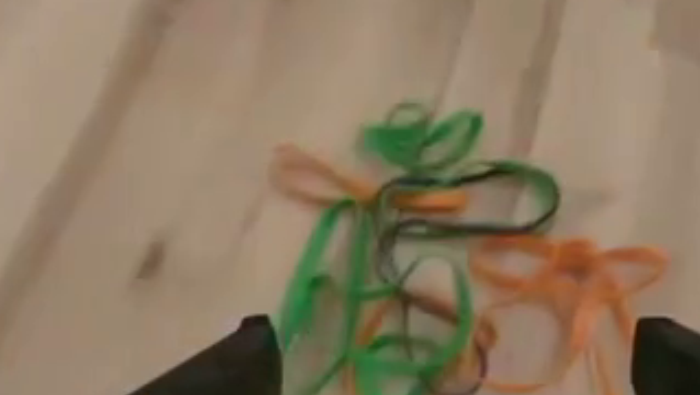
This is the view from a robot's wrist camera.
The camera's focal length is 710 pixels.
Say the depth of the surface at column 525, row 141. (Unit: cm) The surface at column 525, row 141 sits about 30.4 cm away.
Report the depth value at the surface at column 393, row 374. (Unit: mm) 256 mm, roughly.
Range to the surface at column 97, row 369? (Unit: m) It's 0.249 m away.
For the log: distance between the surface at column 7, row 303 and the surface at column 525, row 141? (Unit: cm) They're about 21.1 cm apart.
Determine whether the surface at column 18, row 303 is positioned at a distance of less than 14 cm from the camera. No
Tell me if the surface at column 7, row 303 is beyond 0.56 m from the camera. No
